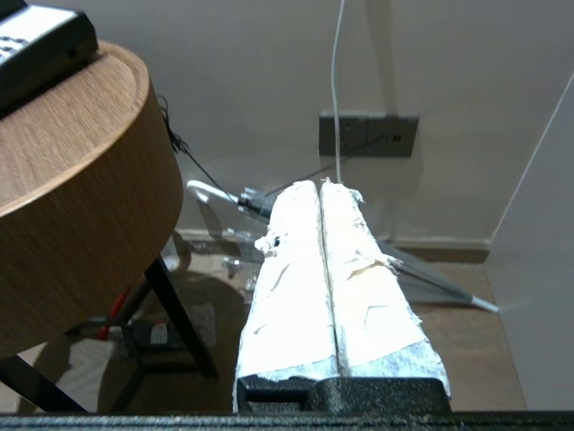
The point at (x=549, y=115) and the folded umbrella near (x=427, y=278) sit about 37.9 cm from each other.
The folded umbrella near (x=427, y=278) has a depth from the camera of 82.8 cm.
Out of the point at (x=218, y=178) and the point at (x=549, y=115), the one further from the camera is the point at (x=218, y=178).
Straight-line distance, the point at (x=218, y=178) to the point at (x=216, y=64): 26.5 cm.
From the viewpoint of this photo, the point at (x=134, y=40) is 61.9 cm away.
